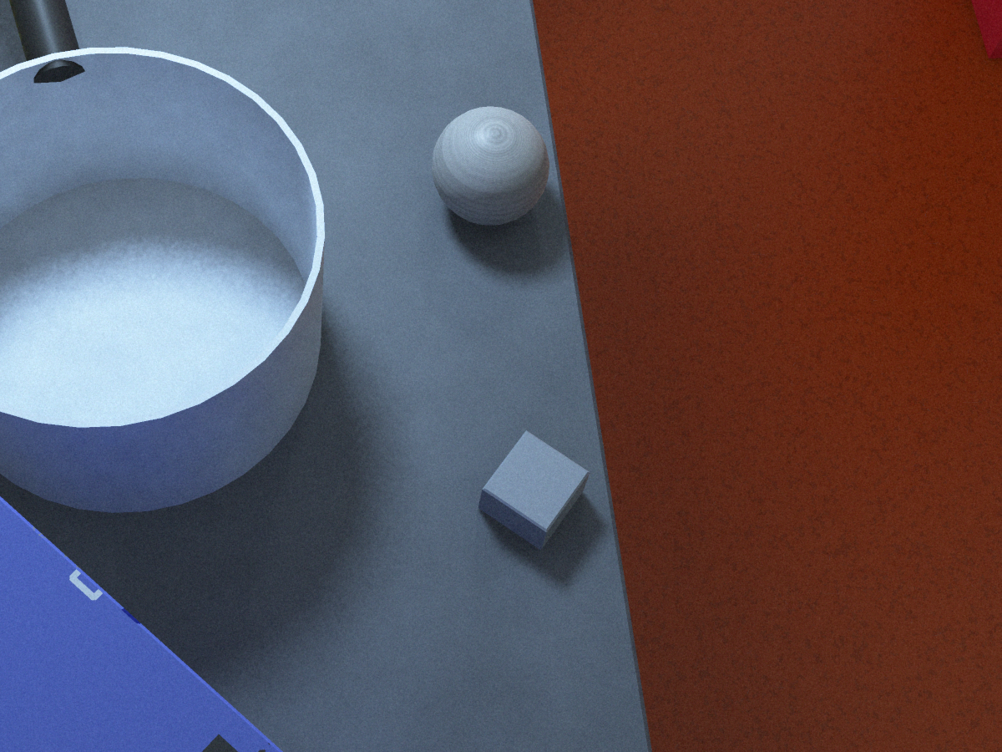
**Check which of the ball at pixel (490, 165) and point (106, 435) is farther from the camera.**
The ball at pixel (490, 165).

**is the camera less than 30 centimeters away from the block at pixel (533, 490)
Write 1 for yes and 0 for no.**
0

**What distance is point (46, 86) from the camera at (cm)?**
68.1 centimeters.

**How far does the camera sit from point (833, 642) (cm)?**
156.5 centimeters.

